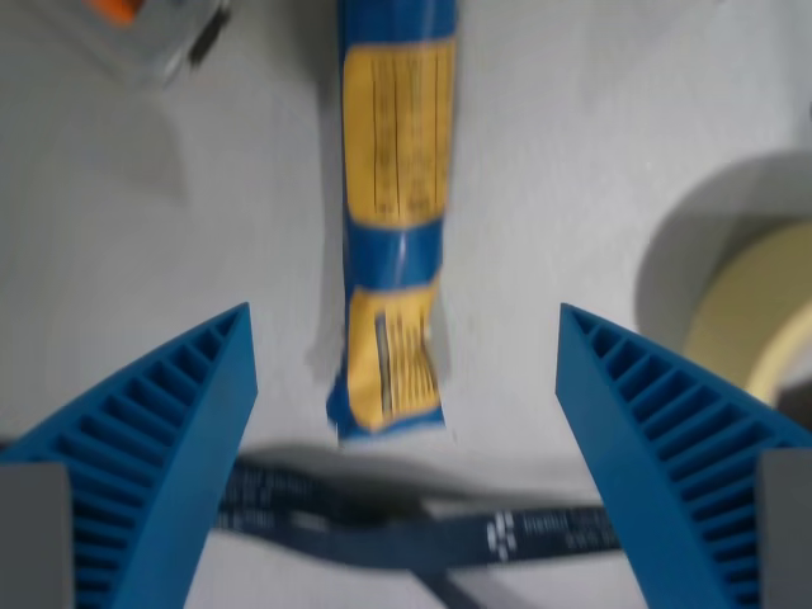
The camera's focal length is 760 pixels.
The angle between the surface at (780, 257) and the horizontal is 89°.
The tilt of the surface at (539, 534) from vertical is 50°.
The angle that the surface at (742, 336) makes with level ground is 89°.
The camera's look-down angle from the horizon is 69°.
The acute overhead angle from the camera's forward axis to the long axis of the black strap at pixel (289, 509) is 82°.
